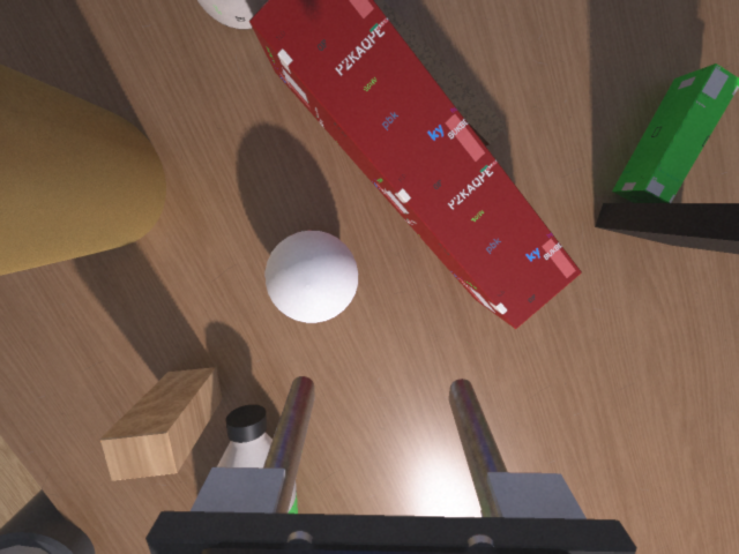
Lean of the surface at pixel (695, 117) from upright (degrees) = 89
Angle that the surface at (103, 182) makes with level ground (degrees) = 89
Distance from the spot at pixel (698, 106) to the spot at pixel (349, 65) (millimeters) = 256
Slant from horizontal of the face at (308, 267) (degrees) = 23
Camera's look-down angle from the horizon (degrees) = 77
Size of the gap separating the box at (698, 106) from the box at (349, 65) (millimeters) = 89
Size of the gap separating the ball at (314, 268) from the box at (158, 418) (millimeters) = 89
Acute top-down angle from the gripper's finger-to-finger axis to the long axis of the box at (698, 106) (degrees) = 67
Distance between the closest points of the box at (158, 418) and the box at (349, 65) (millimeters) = 202
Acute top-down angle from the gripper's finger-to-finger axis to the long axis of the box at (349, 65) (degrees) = 47
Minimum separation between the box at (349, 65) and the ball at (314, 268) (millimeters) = 47
